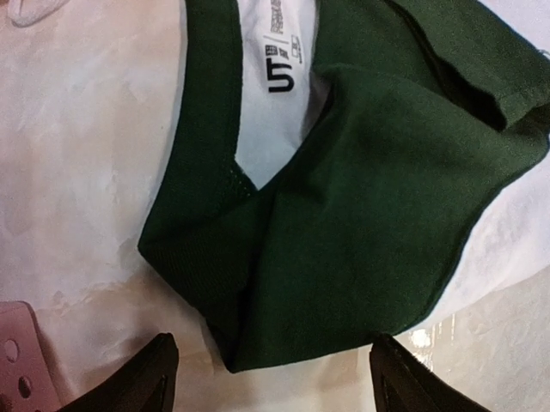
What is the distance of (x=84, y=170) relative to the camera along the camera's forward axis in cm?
9.7

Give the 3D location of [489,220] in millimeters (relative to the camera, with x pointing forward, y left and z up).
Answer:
(115, -105, -9)

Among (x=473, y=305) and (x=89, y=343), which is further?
(x=473, y=305)

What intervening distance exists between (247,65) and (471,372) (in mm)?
200

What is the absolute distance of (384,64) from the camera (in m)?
0.117

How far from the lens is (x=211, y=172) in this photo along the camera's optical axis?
10.5cm

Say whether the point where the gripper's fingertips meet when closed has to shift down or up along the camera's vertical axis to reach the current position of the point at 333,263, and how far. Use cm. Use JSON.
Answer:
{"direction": "up", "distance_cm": 3.0}

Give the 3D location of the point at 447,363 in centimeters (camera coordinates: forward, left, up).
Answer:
(11.9, -9.2, -8.6)

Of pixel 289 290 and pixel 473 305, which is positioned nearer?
pixel 289 290

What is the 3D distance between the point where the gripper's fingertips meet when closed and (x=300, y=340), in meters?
0.011

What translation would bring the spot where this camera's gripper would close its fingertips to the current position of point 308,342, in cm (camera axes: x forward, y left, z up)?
(0.6, -1.3, 0.1)

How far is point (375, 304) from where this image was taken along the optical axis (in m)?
0.101

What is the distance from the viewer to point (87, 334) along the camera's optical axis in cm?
9.2

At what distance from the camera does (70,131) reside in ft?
0.319

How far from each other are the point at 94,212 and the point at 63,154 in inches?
1.12

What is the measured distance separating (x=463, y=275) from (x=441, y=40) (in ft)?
0.382

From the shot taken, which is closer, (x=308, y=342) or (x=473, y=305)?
(x=308, y=342)

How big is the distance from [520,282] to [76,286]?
23.7cm

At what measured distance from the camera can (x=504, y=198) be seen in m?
0.119

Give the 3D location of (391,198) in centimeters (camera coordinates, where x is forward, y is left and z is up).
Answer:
(10.7, -4.6, 0.1)

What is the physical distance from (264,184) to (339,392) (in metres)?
0.096

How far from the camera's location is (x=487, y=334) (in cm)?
12.6

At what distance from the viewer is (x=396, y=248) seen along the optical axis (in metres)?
0.106

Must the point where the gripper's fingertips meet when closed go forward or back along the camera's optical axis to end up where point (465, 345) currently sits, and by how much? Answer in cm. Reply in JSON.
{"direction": "forward", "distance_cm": 2.9}
